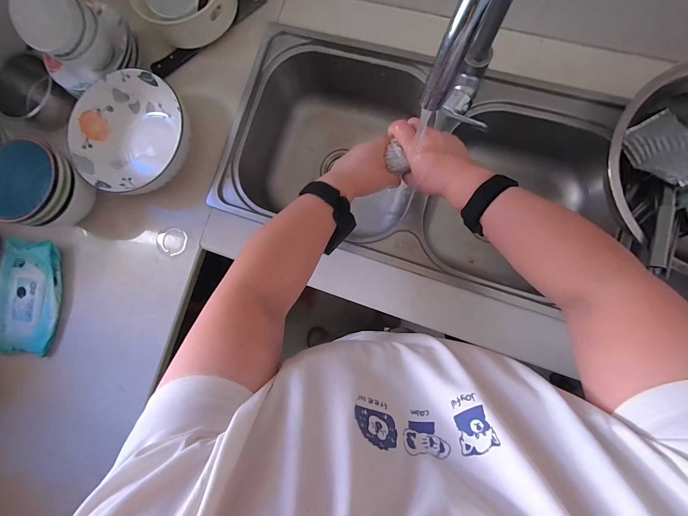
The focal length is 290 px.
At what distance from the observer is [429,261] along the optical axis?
1.740 feet

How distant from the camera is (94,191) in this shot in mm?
566

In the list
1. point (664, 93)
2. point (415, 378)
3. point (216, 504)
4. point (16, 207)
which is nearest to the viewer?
point (216, 504)

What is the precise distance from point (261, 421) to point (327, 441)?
45 mm

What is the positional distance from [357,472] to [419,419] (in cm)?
7.5

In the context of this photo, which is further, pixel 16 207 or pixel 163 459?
pixel 16 207

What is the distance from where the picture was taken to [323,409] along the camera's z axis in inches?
8.01

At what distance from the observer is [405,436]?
209mm

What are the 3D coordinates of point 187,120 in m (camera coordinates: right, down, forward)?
(-0.301, -0.264, 0.561)

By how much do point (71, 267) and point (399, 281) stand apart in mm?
681

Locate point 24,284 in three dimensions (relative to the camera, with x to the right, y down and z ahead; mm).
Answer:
(-656, 54, 600)

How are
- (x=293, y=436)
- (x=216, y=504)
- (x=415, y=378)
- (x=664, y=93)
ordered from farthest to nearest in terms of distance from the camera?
(x=664, y=93), (x=415, y=378), (x=293, y=436), (x=216, y=504)

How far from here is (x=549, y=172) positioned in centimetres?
64.7

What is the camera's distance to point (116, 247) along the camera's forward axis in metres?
0.591

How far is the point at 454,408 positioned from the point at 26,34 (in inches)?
32.14

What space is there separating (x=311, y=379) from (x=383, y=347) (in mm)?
85

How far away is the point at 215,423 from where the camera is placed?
187 mm

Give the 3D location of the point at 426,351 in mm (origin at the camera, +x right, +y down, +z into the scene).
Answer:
(77, 88, 274)

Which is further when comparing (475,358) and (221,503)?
(475,358)

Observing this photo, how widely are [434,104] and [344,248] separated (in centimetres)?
30.4

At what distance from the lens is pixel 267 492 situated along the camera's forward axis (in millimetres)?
152

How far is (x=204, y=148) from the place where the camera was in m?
0.584

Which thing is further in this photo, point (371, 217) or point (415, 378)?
point (371, 217)
